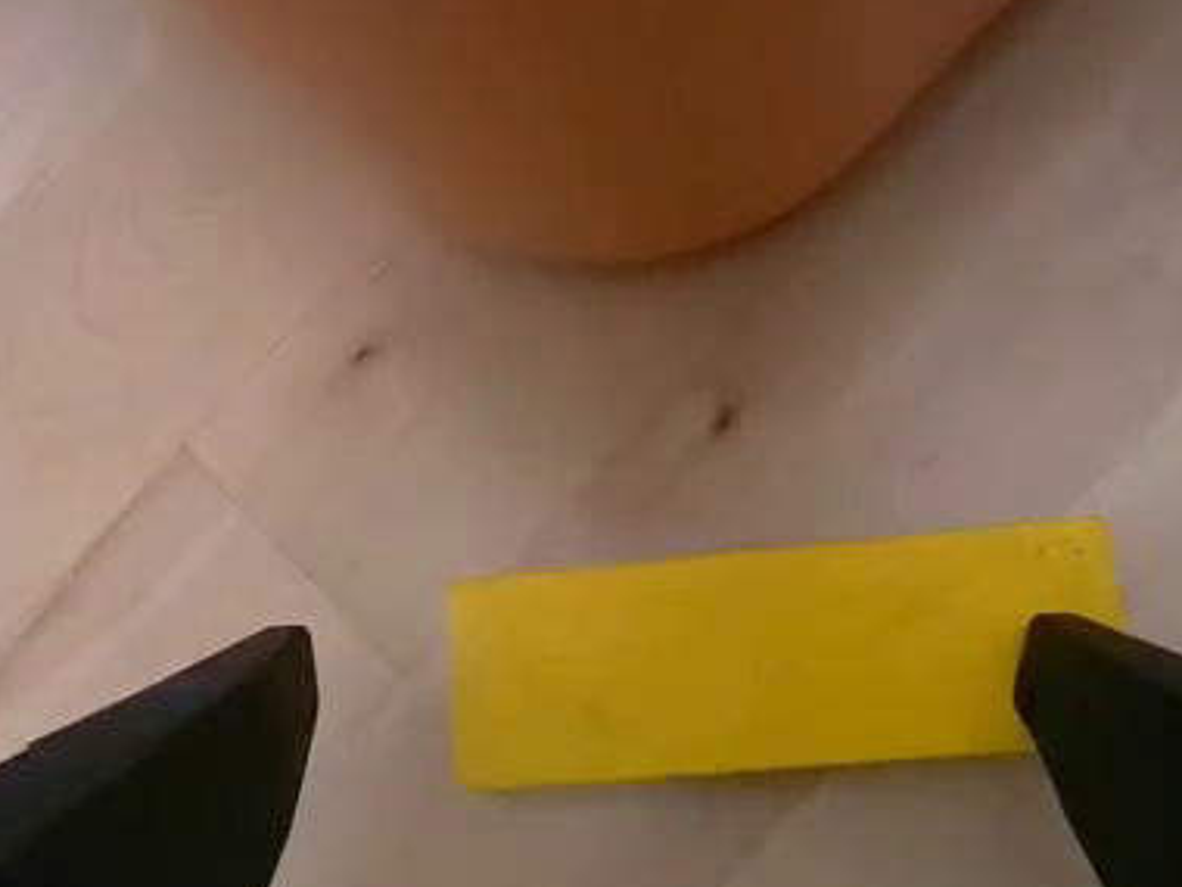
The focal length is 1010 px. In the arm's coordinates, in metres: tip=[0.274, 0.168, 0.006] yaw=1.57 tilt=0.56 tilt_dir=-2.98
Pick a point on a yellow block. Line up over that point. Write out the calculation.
Yellow block: pixel (825, 655)
Going straight down, the gripper lands at: (668, 685)
Gap right in the image ≈ 0.018 m
Gap up in the image ≈ 0.003 m
Image right, in the arm's axes = (cos(yaw), sin(yaw)) = (cos(1.57), sin(1.57)) = (0.001, 1.000)
Image up, in the arm's axes = (-sin(yaw), cos(yaw)) = (-1.000, 0.001)
Move = gap right × image right + gap up × image up = 0.018 × (0.001, 1.000) + 0.003 × (-1.000, 0.001) = (-0.003, 0.018) m
Target = tip + move = (0.274, 0.168) + (-0.003, 0.018) = (0.271, 0.186) m
Distance to move = √((-0.003)² + 0.018²) = 0.018 m
Lined up before the move (within 0.02 m)? 0.018 < 0.02, so yes
